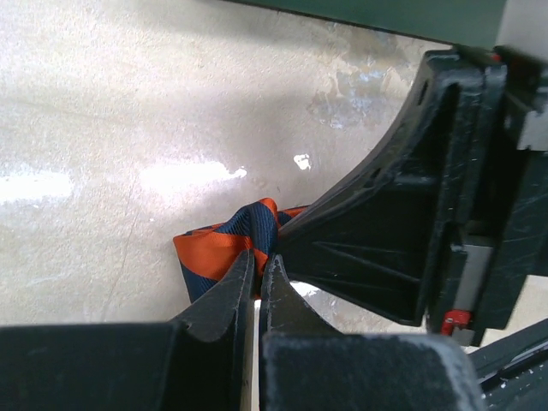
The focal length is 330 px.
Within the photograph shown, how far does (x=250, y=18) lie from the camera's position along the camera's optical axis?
0.200 meters

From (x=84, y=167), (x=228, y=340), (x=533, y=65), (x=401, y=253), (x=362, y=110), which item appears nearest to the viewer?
(x=228, y=340)

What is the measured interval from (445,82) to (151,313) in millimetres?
158

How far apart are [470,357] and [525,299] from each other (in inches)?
3.02

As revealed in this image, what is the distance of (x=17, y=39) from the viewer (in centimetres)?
15.4

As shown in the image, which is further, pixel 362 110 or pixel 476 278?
pixel 362 110

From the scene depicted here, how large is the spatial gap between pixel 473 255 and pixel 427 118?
4.6 cm

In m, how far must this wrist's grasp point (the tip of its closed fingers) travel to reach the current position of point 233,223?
0.022

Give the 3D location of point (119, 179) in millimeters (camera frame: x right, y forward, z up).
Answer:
(-79, 165, 14)

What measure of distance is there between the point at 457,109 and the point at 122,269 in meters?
0.155

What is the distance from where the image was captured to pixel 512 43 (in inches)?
4.24

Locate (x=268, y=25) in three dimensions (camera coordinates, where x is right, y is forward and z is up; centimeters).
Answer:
(-0.7, 20.5, 11.3)

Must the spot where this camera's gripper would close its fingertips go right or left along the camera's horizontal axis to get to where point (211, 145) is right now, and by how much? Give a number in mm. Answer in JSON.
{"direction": "left", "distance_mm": 29}

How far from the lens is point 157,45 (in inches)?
7.01

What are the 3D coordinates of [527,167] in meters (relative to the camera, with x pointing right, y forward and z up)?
(0.064, 0.085, 0.011)

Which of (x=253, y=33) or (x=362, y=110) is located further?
(x=362, y=110)

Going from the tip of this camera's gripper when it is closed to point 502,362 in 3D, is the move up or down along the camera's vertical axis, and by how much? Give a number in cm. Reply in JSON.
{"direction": "down", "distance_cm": 9.5}

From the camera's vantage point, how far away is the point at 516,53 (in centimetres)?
10.2

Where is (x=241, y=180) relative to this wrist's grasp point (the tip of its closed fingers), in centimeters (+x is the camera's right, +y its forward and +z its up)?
(-1.4, 4.1, 4.0)

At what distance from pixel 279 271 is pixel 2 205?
0.418 feet

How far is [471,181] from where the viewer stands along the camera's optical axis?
4.00 inches

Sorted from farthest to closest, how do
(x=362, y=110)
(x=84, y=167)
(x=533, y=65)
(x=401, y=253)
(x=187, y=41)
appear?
1. (x=362, y=110)
2. (x=187, y=41)
3. (x=84, y=167)
4. (x=401, y=253)
5. (x=533, y=65)

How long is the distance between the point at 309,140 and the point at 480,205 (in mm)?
118

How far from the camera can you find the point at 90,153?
0.527 ft

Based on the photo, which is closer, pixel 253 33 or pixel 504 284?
pixel 504 284

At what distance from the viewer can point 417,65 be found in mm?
250

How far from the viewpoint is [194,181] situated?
179 mm
